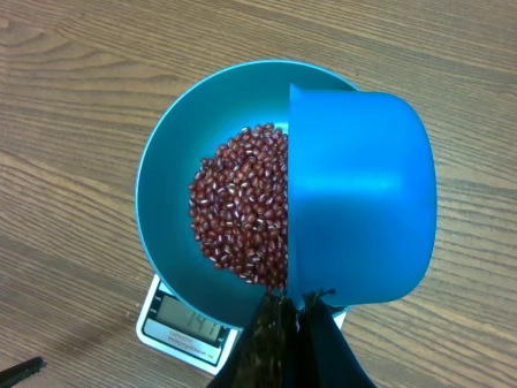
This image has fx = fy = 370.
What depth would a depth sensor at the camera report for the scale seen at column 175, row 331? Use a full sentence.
Measured from the camera, the scale seen at column 175, row 331 is 296 mm away.
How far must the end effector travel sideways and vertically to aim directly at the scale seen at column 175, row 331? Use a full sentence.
Getting the TCP in line with the scale seen at column 175, row 331 takes 102 mm to the left and 162 mm down.
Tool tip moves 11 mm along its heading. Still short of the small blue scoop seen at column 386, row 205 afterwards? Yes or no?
Yes.
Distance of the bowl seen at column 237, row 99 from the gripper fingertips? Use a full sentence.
The separation between the fingertips and the bowl seen at column 237, row 99 measures 202 mm.
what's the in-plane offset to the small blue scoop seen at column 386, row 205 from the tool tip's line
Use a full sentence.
Depth aside, aligning with the small blue scoop seen at column 386, row 205 needs a move of 25 mm to the right and 18 mm up.
